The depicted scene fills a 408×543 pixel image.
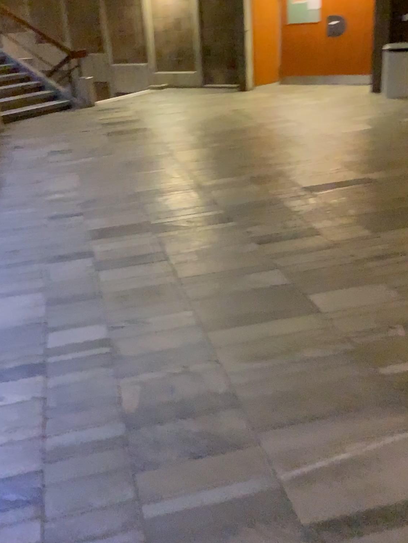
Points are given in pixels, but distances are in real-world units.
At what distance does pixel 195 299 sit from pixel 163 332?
354 millimetres

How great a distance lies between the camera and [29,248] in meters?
3.96

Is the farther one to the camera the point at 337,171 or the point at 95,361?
the point at 337,171

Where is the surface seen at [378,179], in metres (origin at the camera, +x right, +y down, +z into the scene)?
(1.40, -0.74, 4.66)

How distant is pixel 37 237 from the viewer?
414cm

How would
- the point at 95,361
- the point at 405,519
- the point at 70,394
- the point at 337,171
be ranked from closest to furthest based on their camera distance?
the point at 405,519 < the point at 70,394 < the point at 95,361 < the point at 337,171

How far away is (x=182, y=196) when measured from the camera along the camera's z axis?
4.73 meters

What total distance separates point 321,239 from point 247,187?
1214 mm

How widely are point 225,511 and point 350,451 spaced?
49 centimetres

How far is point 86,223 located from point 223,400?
2429 mm

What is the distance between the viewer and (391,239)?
11.8 ft

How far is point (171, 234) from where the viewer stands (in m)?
3.98

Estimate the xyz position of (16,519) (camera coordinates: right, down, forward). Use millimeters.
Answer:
(-589, 780, 1809)

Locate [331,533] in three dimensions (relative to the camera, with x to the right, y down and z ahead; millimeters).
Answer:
(370, 758, 1692)

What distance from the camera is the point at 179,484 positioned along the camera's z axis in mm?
1904

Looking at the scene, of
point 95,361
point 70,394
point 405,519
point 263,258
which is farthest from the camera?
point 263,258

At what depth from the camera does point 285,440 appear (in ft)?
6.73

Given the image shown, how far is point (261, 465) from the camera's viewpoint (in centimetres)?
195

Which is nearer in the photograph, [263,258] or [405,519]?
[405,519]

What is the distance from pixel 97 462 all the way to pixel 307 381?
89 cm

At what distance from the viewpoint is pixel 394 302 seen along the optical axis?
2.90 metres

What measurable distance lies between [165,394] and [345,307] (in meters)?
1.07
